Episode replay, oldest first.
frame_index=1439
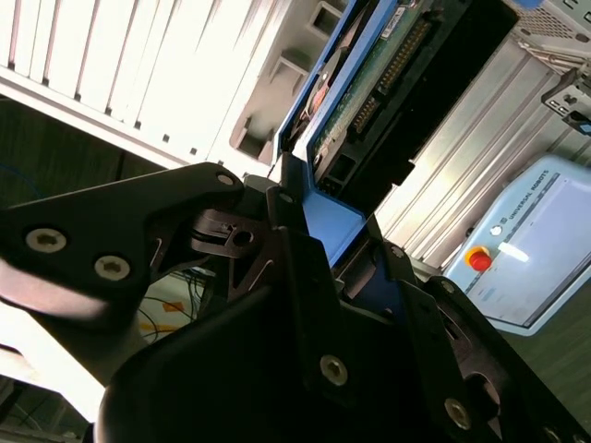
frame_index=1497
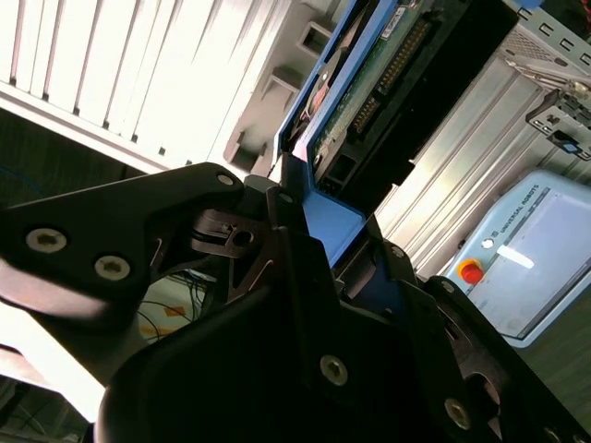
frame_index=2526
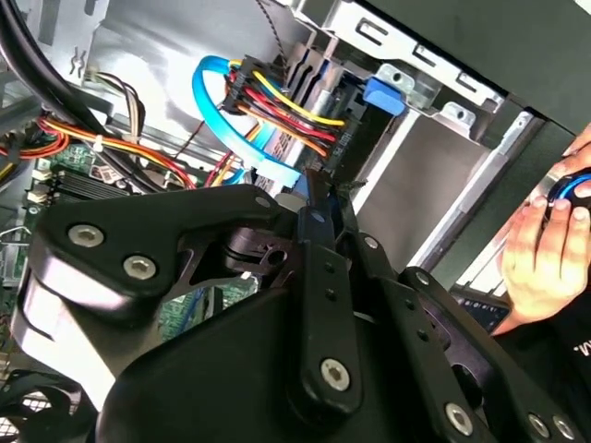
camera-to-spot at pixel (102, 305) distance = 6.7 cm
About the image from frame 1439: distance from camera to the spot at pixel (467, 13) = 10.5 cm
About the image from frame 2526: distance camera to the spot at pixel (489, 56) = 13.6 cm
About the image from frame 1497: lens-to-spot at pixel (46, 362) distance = 7.0 cm
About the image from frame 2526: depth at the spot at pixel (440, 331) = 10.7 cm
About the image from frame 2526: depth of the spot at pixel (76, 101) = 19.2 cm
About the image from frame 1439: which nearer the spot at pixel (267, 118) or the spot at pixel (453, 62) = the spot at pixel (453, 62)
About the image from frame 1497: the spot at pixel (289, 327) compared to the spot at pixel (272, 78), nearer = the spot at pixel (289, 327)
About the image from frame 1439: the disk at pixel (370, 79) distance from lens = 12.5 cm
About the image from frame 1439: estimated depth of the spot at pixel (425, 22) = 10.9 cm
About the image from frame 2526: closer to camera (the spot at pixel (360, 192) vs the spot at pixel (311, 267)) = the spot at pixel (311, 267)
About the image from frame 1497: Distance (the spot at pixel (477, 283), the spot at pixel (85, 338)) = 60.5 cm
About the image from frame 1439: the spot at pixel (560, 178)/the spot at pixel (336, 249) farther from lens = the spot at pixel (560, 178)
